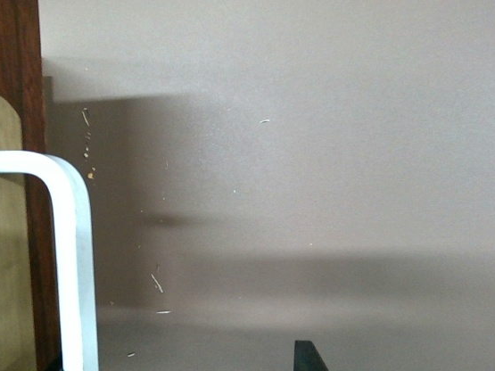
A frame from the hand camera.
**Question:** Side offset from my fingertips to the white handle at (64, 183)? Tell me briefly.
**Answer:** Close to 4.1 cm to the left.

**Question:** How much distance separates the camera from the white handle at (64, 183)? Tell me briefly.
**Answer:** 11.8 cm from the camera.

